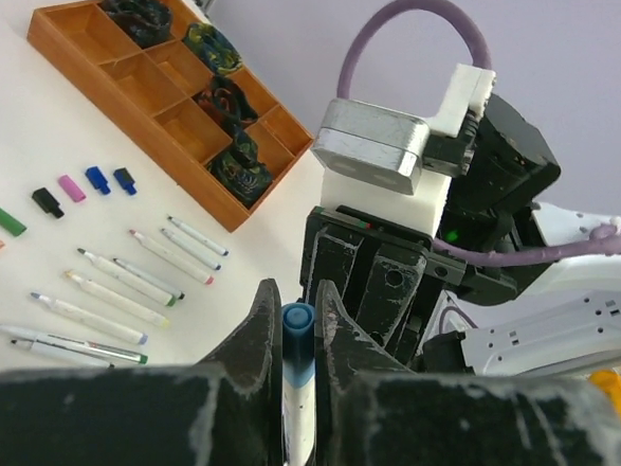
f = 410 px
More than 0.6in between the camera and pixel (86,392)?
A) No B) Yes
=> B) Yes
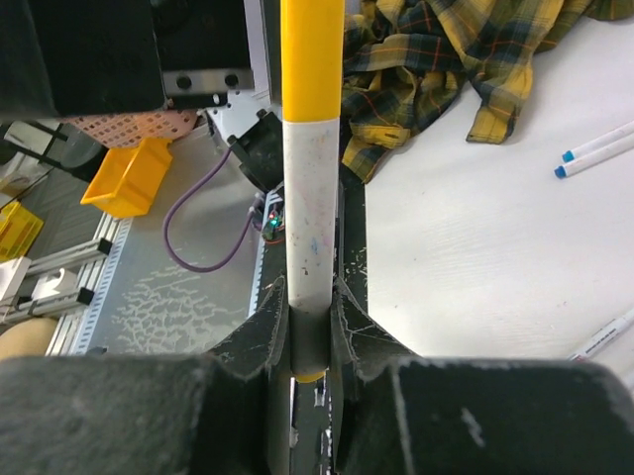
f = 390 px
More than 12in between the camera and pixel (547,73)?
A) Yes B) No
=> A) Yes
